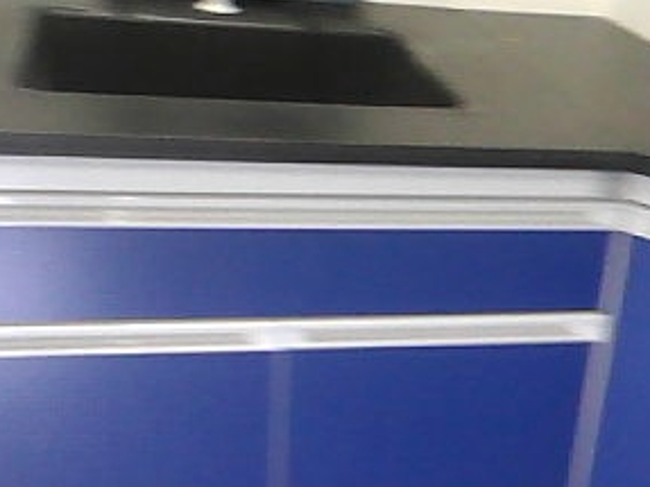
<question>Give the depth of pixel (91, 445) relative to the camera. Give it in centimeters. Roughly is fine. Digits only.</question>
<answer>124</answer>
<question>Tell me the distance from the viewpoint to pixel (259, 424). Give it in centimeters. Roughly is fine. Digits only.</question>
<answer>126</answer>
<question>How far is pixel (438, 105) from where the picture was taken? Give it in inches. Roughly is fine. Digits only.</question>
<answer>55</answer>
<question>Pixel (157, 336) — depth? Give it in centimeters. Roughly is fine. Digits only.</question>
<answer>120</answer>
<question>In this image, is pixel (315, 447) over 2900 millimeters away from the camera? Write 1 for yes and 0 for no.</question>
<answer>0</answer>
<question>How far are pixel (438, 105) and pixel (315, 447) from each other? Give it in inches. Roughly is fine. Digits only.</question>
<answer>18</answer>
